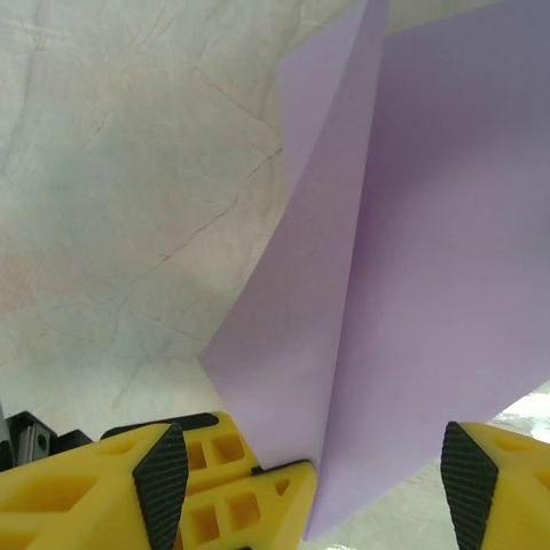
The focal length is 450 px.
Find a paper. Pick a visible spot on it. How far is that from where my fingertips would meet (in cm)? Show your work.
Where the fingertips would meet: pixel (313, 446), depth ≈ 9.3 cm
Paper: pixel (455, 295), depth ≈ 14.7 cm
Forward = object depth - fingertip depth = 14.7 - 9.3 = 5.4 cm
Right of the fingertips ≈ 4.7 cm
Down from the fingertips ≈ -2.9 cm
Distance = sqrt(forward^2 + right^2 + down^2) = sqrt(5.4^2 + 4.7^2 + (-2.9)^2) = 7.7 cm
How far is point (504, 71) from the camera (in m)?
0.123
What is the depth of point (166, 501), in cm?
8.4
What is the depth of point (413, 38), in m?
0.135
